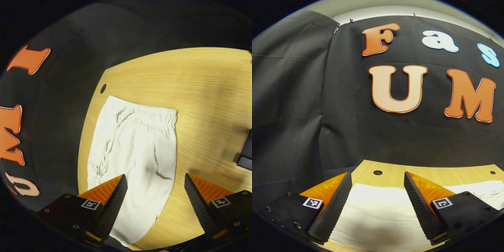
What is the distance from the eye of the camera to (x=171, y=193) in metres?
0.148

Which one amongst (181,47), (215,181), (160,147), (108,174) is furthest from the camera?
(181,47)

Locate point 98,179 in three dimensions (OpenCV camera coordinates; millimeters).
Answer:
(-111, 210, 353)

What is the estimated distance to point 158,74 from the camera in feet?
0.798

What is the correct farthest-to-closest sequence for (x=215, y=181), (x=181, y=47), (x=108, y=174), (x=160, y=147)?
(x=181, y=47)
(x=108, y=174)
(x=160, y=147)
(x=215, y=181)

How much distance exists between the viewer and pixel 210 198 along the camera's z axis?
5.5cm

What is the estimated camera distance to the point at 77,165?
710mm

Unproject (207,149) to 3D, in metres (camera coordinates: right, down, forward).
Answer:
(0.112, 0.038, 0.123)

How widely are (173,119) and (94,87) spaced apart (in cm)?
61.3

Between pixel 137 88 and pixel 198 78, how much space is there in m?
0.175

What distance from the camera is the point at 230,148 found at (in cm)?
9.4

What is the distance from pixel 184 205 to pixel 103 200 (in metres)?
0.143

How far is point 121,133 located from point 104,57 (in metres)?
0.597

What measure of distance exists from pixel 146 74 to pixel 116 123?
0.580 ft

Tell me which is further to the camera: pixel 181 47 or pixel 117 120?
pixel 181 47

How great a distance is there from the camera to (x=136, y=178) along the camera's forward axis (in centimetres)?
21.2

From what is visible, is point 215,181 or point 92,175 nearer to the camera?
point 215,181

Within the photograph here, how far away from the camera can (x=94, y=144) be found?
428 millimetres

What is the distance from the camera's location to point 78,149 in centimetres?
69.8

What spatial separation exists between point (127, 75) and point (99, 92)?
0.809ft

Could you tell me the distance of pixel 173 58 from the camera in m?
0.215

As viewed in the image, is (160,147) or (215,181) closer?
(215,181)

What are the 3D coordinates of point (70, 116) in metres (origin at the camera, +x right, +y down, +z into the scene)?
(-0.349, -0.069, 0.629)
